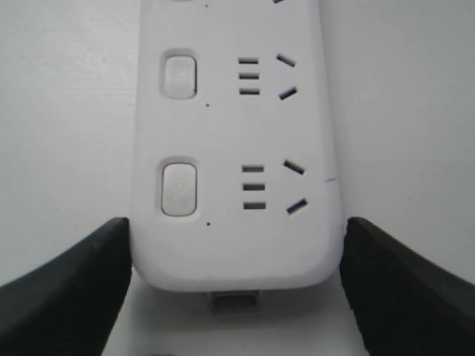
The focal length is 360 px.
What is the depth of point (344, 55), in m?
0.180
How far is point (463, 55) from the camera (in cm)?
18.6
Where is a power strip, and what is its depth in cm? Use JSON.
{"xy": [236, 208], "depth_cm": 12.1}
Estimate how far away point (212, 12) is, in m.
0.147
